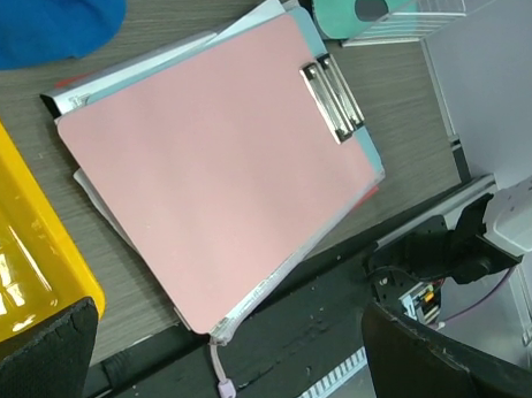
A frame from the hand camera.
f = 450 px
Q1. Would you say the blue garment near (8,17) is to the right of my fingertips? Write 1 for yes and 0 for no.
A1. 0

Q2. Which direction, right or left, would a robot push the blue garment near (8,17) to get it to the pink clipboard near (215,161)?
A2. right

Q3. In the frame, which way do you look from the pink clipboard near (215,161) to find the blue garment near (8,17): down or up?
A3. up

